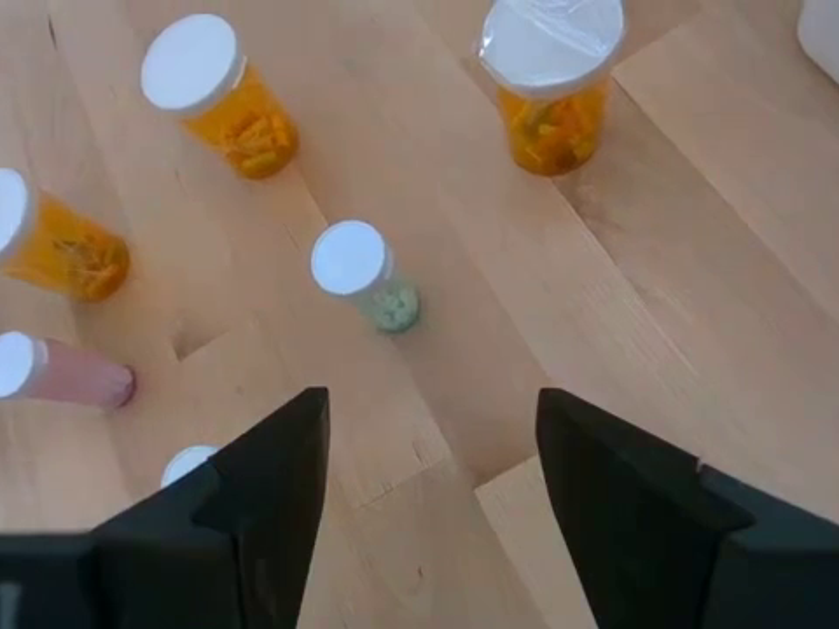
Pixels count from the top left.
1. I need to point straight at the bottle at (355,273). How much left/right, how much up/down in centimeters? Just the number. Use signs: + is left and up.
[+1.9, +0.2]
2. What distance separates the round white cap at (13,360) from the camera in centimeters? Just the number.
21.9
3. Do we move right or left to line up with the round white cap at (13,360)?
left
4. what's the forward distance to the bottle at (355,273) from the fingertips along the gripper's axis
In centimeters, please. Just the number.
8.3
